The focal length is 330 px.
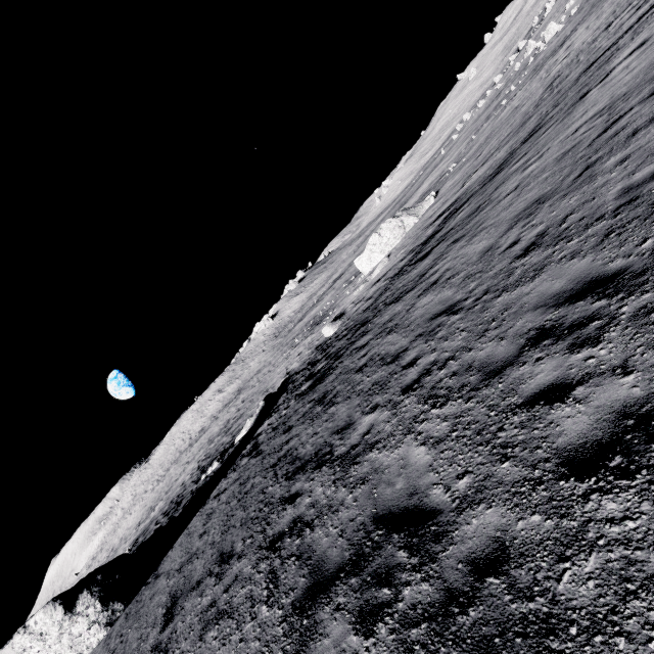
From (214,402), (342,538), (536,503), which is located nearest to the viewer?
(536,503)

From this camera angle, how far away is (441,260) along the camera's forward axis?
13.0 metres

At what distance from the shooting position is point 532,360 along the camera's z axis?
4609 mm

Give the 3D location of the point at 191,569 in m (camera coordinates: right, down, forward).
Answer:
(-3.79, 6.80, 9.16)

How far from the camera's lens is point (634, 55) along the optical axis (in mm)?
11477

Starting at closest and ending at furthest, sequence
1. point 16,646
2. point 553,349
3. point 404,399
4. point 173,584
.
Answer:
1. point 553,349
2. point 404,399
3. point 173,584
4. point 16,646

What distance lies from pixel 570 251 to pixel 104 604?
55.6 feet

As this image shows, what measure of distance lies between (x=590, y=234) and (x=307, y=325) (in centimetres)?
4029

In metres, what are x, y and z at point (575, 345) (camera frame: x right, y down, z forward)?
(3.17, 0.24, 4.17)

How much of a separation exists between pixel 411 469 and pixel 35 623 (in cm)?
1399

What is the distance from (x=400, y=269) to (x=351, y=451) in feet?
47.4

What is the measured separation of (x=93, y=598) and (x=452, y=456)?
13.8 m

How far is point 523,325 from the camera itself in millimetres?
5395

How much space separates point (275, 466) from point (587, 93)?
18.5 metres

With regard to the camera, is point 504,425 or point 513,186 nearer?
point 504,425

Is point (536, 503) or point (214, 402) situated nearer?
point (536, 503)

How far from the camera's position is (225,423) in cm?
4384

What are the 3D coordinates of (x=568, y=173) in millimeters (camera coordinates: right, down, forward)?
(6536, -4159, 8844)

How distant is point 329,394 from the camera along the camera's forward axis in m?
11.8

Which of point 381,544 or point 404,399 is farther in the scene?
point 404,399

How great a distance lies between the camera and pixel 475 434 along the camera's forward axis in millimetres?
4426

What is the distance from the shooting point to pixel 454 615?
9.59ft

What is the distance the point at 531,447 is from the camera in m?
3.59
